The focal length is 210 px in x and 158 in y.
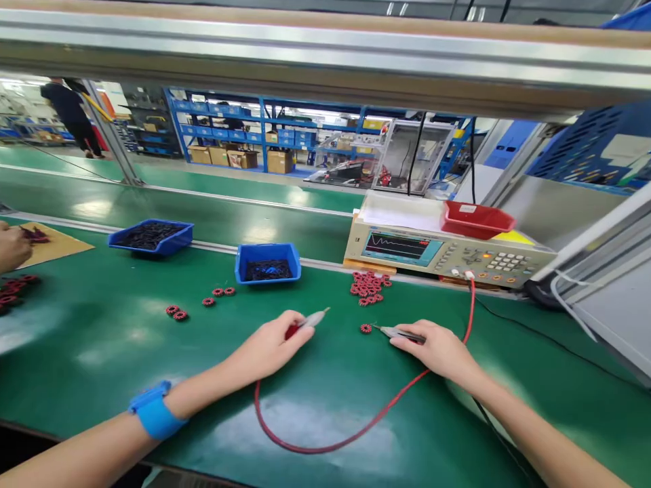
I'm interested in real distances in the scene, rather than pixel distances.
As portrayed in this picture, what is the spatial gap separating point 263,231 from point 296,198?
364.3 cm

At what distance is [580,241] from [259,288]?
2.098ft

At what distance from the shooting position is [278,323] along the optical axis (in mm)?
285

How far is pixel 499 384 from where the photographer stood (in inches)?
9.01

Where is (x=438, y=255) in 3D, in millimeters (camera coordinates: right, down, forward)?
(247, 34, 467)

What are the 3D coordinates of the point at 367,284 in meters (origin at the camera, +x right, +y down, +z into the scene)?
(0.092, 0.117, 0.461)

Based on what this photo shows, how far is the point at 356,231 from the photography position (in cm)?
46.8

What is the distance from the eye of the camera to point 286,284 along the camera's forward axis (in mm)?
448

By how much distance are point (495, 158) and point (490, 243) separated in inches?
29.83

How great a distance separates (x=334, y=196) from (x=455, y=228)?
3.343 ft

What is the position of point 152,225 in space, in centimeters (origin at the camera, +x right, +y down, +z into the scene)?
(-42.8, -5.9, 53.0)

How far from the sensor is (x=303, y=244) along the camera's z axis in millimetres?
1714

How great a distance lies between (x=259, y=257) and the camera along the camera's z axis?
0.503 metres

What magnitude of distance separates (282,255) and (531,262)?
1.749 ft

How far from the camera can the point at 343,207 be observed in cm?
148.2

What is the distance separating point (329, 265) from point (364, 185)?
1325 millimetres

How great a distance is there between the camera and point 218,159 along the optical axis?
4709mm

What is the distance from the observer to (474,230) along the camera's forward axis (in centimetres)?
43.9
